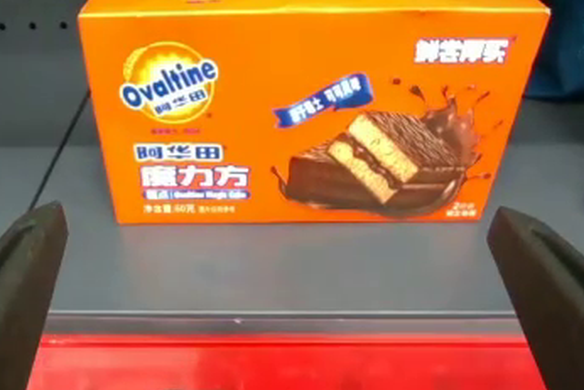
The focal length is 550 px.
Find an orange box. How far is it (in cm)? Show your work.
Location: (306, 102)
Edges: (94, 102), (521, 99)
Size in pixels = √((521 − 94)² + (102 − 99)²) = 427 px
Physical size ≈ 18.4 cm
Distance = focal length × physical size / size in pixels = 550 × 18.4 / 427 = 23.7 cm
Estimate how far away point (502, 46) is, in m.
0.222
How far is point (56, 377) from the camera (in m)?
0.233
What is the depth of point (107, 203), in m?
0.295
